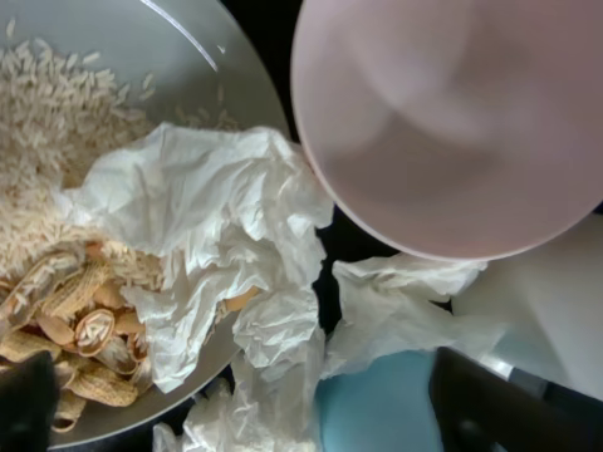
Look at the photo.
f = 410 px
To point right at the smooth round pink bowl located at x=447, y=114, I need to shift 8.6 centimeters to the right and 3.9 centimeters up.
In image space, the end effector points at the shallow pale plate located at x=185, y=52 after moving up.
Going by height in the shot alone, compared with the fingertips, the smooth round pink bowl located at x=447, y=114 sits higher.
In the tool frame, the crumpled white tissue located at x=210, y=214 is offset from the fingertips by 1.2 centimeters to the left, 1.7 centimeters up and 5.2 centimeters forward.
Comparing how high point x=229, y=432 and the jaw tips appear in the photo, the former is lower.
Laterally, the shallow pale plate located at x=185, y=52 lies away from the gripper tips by 2.1 centimeters to the left.
